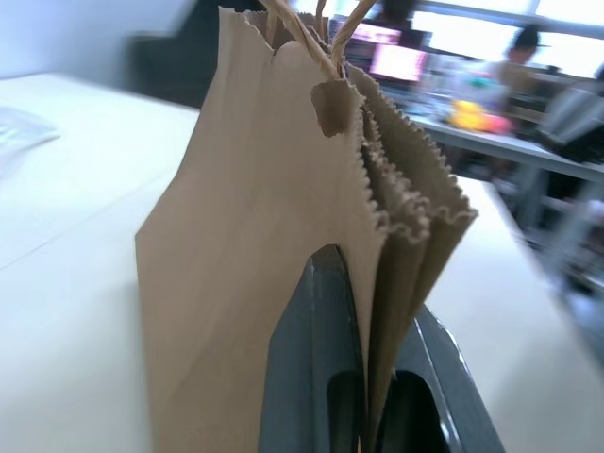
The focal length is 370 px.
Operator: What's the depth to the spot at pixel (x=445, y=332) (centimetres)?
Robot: The camera sees the spot at pixel (x=445, y=332) at a depth of 6.8 cm.
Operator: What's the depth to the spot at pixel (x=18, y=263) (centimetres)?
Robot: The camera sees the spot at pixel (x=18, y=263) at a depth of 28.9 cm.
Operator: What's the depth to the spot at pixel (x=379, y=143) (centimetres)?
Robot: The camera sees the spot at pixel (x=379, y=143) at a depth of 7.8 cm.
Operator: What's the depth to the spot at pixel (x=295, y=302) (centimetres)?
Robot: The camera sees the spot at pixel (x=295, y=302) at a depth of 7.0 cm.
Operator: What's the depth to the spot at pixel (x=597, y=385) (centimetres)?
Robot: The camera sees the spot at pixel (x=597, y=385) at a depth of 28.0 cm.
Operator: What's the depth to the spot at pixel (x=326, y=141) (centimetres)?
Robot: The camera sees the spot at pixel (x=326, y=141) at a depth of 9.6 cm.
